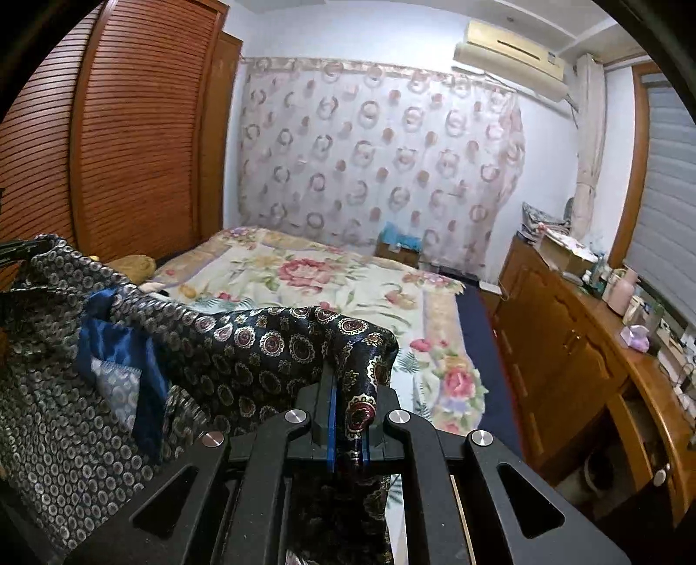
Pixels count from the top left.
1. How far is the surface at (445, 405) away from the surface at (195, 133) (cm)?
roughly 151.0 centimeters
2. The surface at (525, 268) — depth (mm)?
I'd say 1521 millimeters.
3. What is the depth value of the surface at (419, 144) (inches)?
Somewhere near 64.5 inches.
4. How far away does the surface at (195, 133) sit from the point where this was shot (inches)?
The depth is 38.7 inches.
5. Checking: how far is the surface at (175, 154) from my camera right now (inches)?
It's about 36.5 inches away.
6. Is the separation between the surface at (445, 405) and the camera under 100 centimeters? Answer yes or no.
yes
